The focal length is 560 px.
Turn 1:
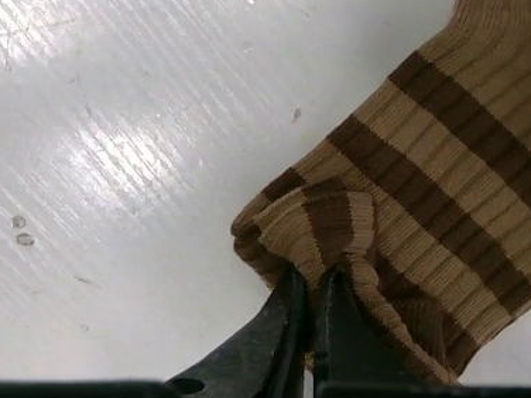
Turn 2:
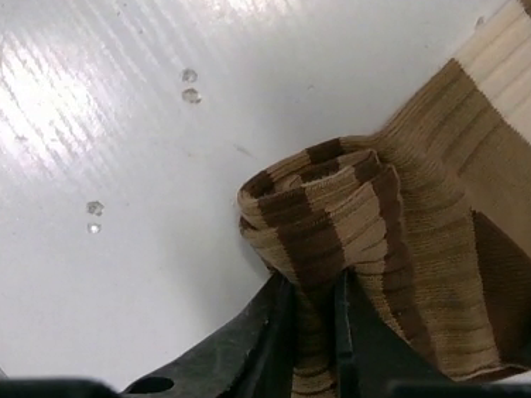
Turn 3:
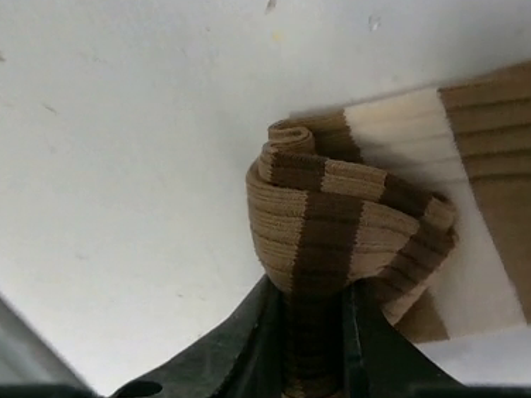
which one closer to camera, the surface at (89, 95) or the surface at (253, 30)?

The surface at (253, 30) is nearer.

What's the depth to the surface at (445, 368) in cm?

17.6 centimetres from the camera.

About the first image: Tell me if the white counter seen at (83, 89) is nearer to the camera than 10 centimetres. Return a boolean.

false

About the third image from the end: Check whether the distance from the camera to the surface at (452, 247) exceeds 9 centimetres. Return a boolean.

true

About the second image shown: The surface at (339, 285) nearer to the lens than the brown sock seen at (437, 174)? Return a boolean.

true

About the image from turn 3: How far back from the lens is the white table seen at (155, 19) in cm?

About 14.2 centimetres from the camera.

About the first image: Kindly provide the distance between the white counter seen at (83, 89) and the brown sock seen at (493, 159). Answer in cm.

Around 11.5 centimetres.

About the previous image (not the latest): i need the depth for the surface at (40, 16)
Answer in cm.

Around 14.4 centimetres.

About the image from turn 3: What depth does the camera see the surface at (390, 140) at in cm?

Its depth is about 13.2 centimetres.

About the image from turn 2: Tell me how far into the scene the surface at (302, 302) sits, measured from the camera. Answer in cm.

Depth: 13.3 centimetres.

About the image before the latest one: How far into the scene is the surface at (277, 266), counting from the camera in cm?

Close to 13.4 centimetres.

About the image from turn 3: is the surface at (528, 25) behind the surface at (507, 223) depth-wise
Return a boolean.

false

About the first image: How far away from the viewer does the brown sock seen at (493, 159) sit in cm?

15.2 centimetres from the camera.

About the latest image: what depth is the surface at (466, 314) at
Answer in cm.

15.4 centimetres from the camera.

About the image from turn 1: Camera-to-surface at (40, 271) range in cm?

16.6 centimetres from the camera.

